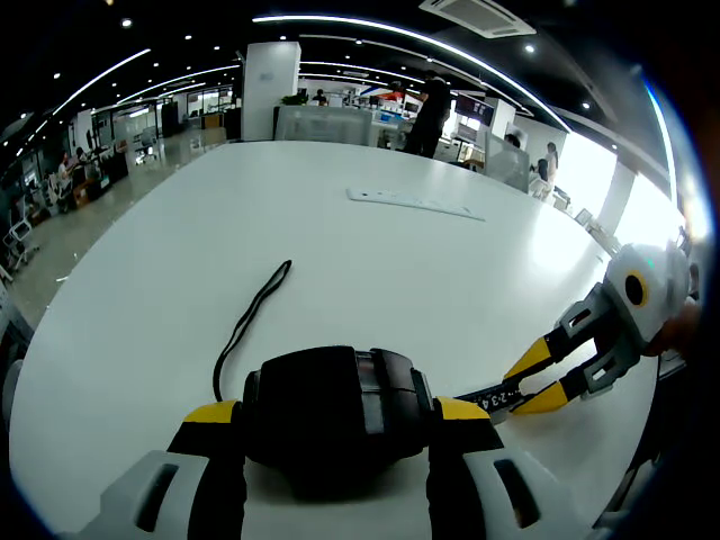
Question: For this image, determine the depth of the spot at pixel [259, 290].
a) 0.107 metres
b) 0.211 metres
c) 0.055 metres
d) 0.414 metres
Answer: b

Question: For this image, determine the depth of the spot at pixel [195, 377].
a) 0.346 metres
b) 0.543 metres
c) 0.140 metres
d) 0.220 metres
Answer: c

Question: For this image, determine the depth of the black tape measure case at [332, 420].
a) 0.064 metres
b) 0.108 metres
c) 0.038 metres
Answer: a

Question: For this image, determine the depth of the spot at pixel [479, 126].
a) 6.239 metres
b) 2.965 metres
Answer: b

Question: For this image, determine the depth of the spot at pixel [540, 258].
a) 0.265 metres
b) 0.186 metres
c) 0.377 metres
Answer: c

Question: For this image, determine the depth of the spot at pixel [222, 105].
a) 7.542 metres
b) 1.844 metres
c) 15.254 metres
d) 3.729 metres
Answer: d

